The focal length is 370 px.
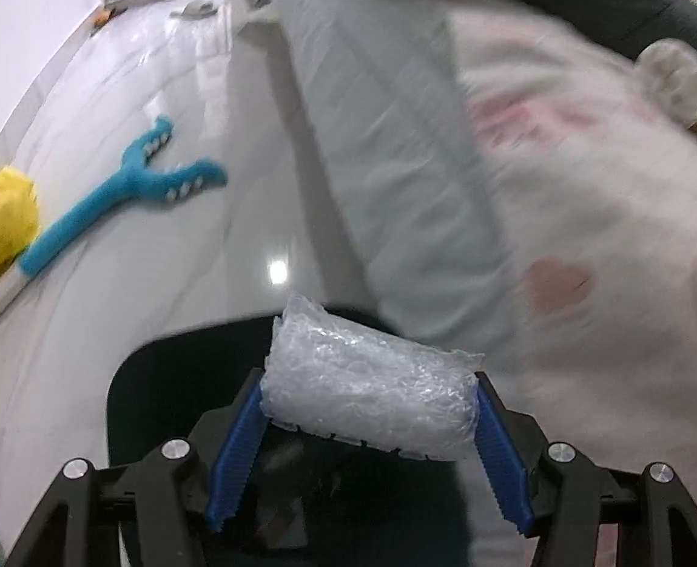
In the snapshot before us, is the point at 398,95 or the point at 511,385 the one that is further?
the point at 398,95

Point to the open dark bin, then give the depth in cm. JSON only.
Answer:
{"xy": [158, 383], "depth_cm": 23.6}

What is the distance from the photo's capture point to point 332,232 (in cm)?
63.5

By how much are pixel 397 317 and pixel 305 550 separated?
1.022 ft

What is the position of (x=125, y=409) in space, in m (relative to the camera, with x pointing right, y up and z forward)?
(-0.153, -0.085, 0.212)

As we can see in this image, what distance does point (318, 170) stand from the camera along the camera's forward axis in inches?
27.81

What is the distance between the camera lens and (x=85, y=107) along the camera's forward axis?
80.2cm

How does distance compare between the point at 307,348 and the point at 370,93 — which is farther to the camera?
the point at 370,93

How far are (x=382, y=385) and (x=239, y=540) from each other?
40.8 cm

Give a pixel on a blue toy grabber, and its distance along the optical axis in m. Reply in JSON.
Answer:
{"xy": [128, 195], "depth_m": 0.619}

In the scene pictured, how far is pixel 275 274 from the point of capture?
58.5 centimetres

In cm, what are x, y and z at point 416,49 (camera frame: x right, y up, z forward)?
(4.6, 16.6, 22.4)

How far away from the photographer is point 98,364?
18.79 inches

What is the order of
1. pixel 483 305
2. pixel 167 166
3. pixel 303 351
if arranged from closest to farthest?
1. pixel 303 351
2. pixel 483 305
3. pixel 167 166

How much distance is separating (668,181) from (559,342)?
9.8 centimetres

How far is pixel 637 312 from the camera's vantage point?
111mm

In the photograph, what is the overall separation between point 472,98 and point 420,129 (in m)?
0.060

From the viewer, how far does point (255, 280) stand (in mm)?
576

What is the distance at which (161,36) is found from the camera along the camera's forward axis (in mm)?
1045
